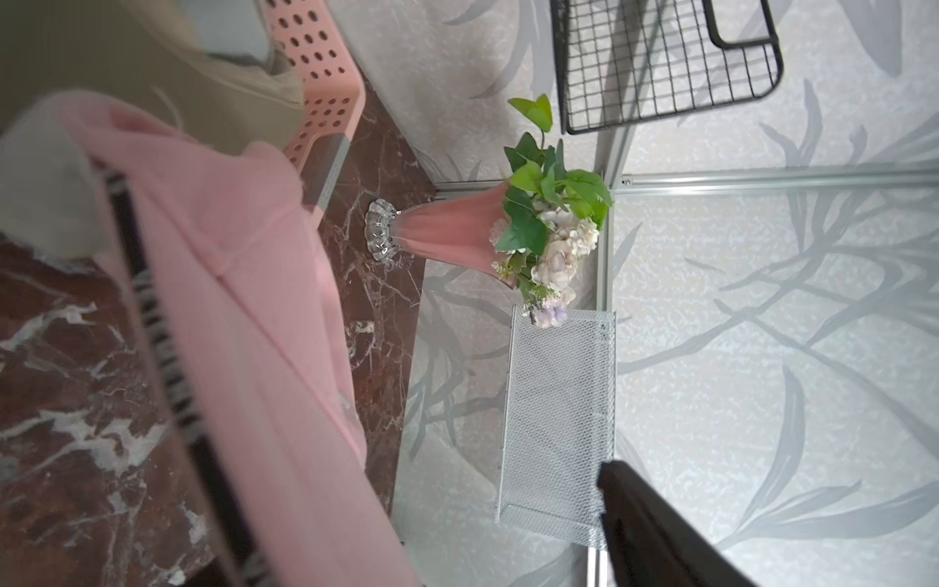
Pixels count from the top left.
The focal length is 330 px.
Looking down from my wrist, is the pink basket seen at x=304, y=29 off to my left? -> yes
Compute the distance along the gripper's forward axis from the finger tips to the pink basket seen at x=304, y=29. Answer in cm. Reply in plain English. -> Along where the gripper points, the separation between its tips and the pink basket seen at x=304, y=29 is 30.4 centimetres.
